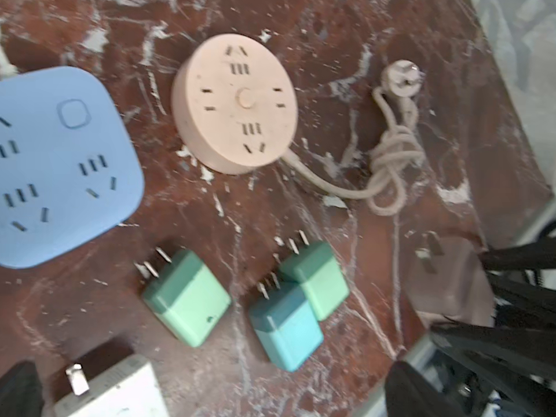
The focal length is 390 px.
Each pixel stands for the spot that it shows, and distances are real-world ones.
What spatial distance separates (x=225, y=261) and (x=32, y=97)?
0.171m

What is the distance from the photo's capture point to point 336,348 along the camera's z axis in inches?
14.13

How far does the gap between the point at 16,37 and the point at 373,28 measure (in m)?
0.369

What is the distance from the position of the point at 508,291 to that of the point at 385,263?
163mm

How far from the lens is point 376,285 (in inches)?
15.68

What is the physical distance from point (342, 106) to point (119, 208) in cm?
25.8

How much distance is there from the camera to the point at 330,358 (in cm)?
35.3

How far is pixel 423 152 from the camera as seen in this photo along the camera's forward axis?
473mm

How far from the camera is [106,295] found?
0.246 meters

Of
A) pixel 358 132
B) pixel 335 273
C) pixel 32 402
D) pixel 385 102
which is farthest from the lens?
pixel 385 102

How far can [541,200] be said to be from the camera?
621 mm

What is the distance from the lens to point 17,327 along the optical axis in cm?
21.5

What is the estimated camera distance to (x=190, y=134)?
10.96 inches

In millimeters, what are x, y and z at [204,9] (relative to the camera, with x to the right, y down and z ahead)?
(-64, -160, 315)

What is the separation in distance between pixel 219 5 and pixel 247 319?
0.248 meters

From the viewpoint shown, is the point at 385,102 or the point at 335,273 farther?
the point at 385,102

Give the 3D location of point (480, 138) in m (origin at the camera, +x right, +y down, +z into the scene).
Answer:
(0.258, -0.089, 0.550)

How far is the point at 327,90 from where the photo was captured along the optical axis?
1.291 ft

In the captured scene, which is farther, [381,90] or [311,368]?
[381,90]

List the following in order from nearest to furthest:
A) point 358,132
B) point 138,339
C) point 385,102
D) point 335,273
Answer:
point 138,339 → point 335,273 → point 358,132 → point 385,102

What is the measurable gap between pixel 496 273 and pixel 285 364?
0.147 m

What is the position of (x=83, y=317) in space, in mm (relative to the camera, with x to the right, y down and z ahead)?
(-123, 63, 237)

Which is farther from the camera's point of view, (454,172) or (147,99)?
(454,172)
